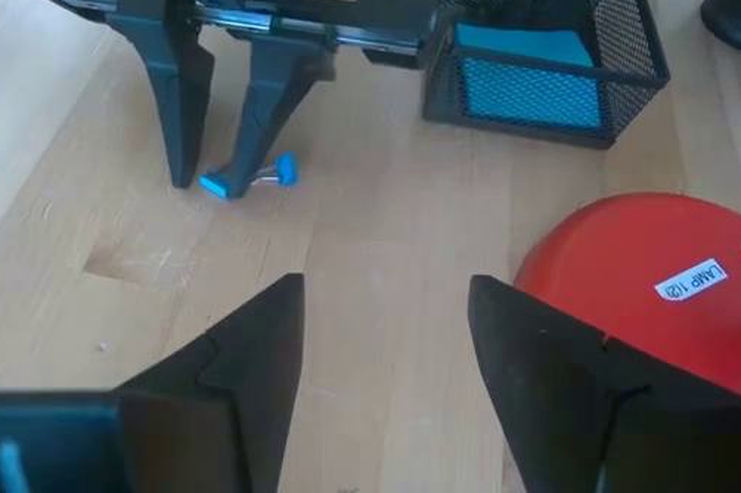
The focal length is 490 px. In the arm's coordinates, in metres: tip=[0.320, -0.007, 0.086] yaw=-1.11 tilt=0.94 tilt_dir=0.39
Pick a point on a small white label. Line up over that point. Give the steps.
Small white label: at (698, 278)
Where the gripper would land: (337, 408)
Gap right in the image: about 0.148 m
Gap up in the image: about 0.047 m
Image right, in the arm's axes = (cos(yaw), sin(yaw)) = (cos(-1.11), sin(-1.11)) = (0.445, -0.896)
Image up, in the arm's axes = (-sin(yaw), cos(yaw)) = (0.896, 0.445)
Move = gap right * image right + gap up * image up = 0.148 * (0.445, -0.896) + 0.047 * (0.896, 0.445) = (0.108, -0.112) m
Goal = tip + move = (0.320, -0.007) + (0.108, -0.112) = (0.428, -0.119) m
Length of the move = sqrt(0.108^2 + (-0.112)^2) = 0.156 m
Lined up before the move (within 0.02 m)? 0.156 >= 0.02, so no
